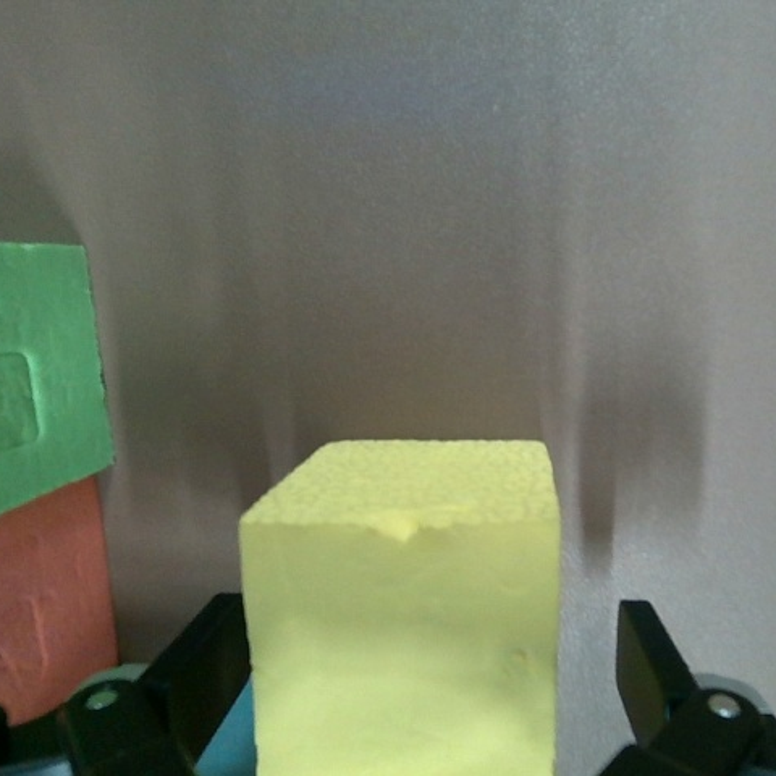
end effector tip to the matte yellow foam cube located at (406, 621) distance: 62 mm
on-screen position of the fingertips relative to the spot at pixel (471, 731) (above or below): above
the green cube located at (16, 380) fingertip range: 118 mm
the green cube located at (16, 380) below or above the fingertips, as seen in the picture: above
